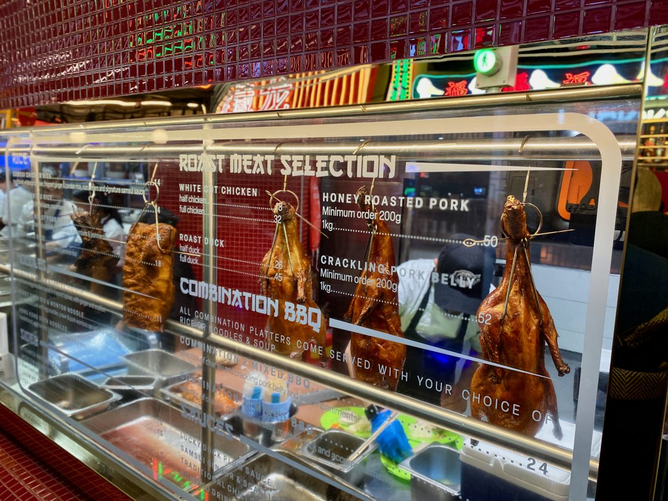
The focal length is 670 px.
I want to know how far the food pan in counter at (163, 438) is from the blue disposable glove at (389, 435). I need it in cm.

59.2

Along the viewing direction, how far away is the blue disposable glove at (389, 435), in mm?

1591

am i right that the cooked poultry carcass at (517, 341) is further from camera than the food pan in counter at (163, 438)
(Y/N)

N

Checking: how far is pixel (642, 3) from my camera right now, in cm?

98.2

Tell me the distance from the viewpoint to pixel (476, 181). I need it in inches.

47.1

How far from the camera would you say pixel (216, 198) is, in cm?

155.0

